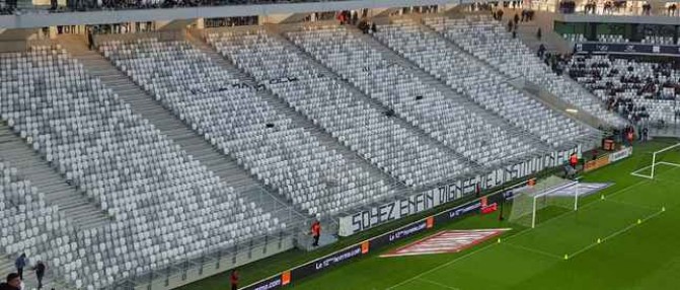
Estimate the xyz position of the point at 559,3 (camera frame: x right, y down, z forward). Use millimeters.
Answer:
(16938, -10889, 70750)

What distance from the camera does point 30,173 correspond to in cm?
3344

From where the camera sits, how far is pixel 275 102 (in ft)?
151

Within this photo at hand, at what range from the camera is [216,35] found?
49906 mm

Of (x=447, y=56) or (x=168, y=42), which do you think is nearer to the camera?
(x=168, y=42)

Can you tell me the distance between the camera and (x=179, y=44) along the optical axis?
47031mm

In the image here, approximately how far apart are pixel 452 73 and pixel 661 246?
22307 mm

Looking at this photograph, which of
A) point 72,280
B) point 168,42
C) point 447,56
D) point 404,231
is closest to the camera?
point 72,280

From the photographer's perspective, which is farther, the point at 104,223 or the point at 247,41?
the point at 247,41

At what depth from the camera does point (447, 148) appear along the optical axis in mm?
47938

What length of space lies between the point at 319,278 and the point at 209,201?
19.4 feet

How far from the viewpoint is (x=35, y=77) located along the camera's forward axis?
38812 mm

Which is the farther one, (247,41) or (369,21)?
(369,21)

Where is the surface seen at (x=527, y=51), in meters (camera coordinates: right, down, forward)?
(13.48, -6.74, 66.06)

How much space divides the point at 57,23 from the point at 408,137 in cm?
1831

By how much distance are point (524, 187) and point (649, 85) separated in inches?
1030

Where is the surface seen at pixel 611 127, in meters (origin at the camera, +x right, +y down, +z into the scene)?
(17.31, -1.13, 58.53)

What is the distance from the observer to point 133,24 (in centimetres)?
4650

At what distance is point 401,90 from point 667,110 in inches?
835

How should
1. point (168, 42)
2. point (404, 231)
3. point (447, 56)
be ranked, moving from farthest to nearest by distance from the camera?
1. point (447, 56)
2. point (168, 42)
3. point (404, 231)

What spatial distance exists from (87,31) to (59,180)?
12363mm

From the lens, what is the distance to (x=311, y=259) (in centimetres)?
3497

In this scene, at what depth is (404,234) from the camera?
1478 inches
